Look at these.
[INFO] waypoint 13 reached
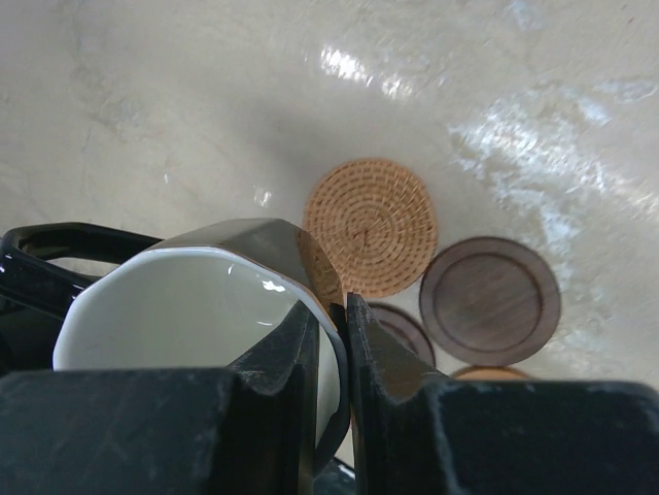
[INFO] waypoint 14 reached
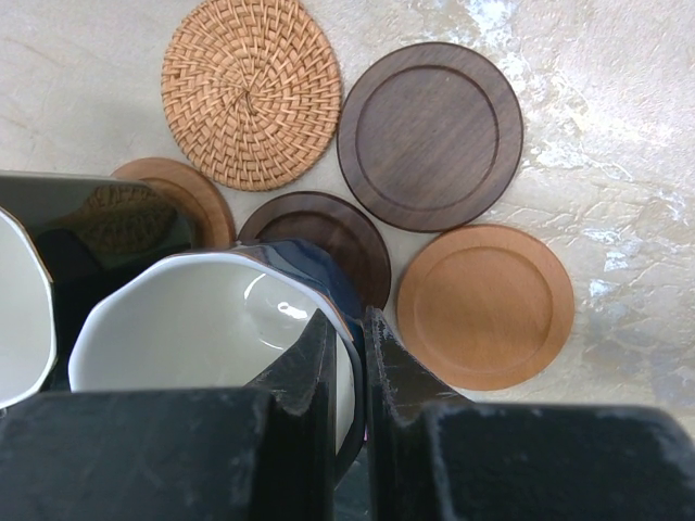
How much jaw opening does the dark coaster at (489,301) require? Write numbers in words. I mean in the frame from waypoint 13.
Nine centimetres.
